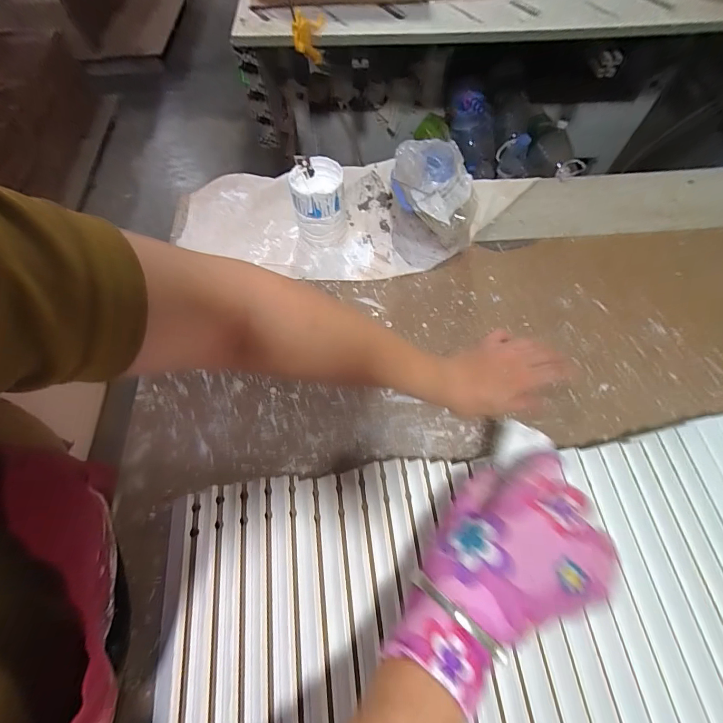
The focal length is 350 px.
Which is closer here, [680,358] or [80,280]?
[80,280]

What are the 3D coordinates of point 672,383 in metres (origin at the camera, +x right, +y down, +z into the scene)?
(0.346, 0.025, 0.393)

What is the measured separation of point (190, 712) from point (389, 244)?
49.5cm

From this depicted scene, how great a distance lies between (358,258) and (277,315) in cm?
26.1

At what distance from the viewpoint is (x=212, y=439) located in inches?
14.45

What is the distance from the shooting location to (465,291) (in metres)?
0.449

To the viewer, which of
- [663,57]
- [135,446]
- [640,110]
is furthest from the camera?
[640,110]

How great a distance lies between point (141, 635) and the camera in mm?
304

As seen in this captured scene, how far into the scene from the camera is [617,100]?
1195mm

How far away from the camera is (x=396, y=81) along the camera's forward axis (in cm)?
116.2

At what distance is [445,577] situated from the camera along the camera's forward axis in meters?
0.217

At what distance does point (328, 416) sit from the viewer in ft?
1.246

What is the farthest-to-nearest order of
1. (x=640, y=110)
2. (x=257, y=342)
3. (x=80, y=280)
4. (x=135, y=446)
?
1. (x=640, y=110)
2. (x=135, y=446)
3. (x=257, y=342)
4. (x=80, y=280)

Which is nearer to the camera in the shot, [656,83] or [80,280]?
[80,280]

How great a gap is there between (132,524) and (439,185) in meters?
0.455

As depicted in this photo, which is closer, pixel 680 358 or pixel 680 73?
pixel 680 358

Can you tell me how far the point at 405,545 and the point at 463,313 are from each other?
270 mm

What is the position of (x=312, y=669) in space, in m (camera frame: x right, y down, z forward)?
(-0.037, 0.231, 0.265)

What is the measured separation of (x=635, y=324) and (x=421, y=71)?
1128mm

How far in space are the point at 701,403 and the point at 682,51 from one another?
128.4 centimetres

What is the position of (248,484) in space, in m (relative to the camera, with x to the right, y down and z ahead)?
(-0.102, 0.111, 0.320)

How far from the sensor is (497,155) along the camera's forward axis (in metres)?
1.121

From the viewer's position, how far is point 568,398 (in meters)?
0.386
